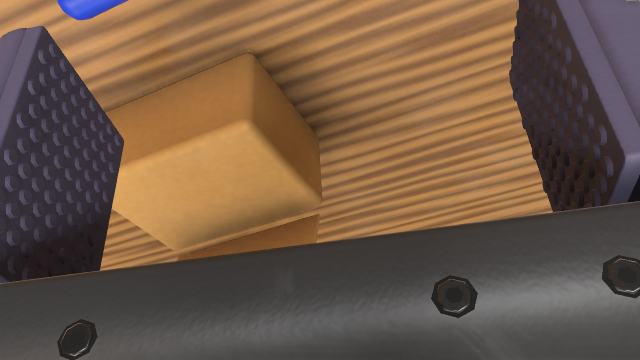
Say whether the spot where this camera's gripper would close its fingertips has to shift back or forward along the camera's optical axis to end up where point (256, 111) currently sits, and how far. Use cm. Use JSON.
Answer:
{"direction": "forward", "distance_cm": 24.8}

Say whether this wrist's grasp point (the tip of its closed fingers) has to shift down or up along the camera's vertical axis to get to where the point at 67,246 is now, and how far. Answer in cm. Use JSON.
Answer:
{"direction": "down", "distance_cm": 4.1}

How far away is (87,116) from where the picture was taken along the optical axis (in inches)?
5.11

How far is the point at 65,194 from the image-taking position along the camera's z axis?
0.386 ft

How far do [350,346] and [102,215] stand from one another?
0.287ft

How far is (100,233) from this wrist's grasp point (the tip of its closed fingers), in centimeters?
5.8

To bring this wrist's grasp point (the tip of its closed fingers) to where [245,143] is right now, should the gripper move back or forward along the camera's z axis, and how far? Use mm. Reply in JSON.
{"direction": "forward", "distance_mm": 248}

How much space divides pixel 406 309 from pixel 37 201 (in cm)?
7.6

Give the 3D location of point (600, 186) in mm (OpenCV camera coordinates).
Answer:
(41, 1, 86)

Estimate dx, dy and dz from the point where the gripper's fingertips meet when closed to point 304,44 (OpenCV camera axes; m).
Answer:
(-0.005, -0.065, 0.274)

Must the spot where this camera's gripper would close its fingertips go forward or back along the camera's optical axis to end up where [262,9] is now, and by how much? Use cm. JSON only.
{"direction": "forward", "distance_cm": 24.9}

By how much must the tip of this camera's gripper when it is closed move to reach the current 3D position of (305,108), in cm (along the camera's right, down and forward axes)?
(-0.6, -2.8, 32.6)

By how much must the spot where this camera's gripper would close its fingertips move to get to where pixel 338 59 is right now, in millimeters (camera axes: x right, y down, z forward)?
(19, -58, 287)

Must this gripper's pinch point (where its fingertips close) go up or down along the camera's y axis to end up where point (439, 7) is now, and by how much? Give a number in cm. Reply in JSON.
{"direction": "up", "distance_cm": 8.5}

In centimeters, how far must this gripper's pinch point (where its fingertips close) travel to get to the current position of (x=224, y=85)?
27.1

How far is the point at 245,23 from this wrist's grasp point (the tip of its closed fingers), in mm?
271

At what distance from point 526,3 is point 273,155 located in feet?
0.939

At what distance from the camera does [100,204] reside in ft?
0.426

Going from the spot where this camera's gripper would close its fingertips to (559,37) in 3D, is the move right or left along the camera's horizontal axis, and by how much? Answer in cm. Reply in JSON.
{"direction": "right", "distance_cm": 4.5}

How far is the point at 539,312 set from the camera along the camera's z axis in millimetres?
60
